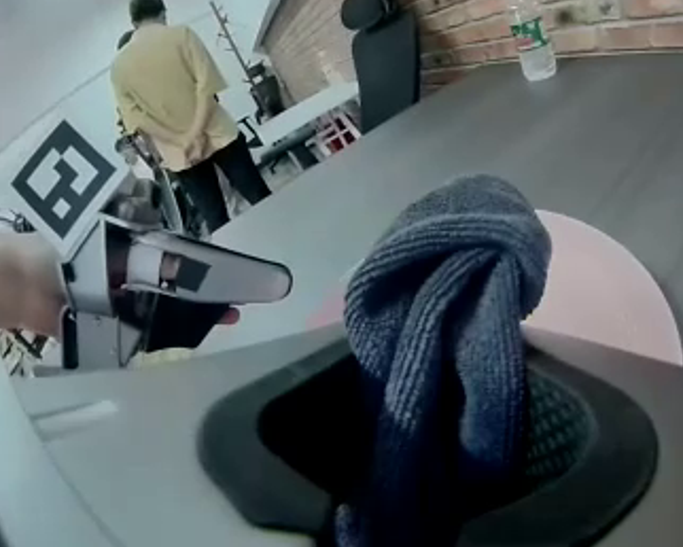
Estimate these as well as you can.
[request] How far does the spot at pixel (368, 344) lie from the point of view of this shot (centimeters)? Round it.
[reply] Approximately 9 centimeters
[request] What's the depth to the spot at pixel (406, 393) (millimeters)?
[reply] Approximately 80 millimeters
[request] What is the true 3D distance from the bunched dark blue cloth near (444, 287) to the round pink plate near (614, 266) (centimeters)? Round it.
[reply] Approximately 15 centimeters
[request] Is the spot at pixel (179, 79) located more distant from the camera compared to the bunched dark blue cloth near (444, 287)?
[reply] Yep
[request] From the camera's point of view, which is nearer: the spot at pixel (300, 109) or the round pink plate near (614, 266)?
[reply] The round pink plate near (614, 266)
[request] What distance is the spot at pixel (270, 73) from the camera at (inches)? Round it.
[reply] Approximately 134 inches
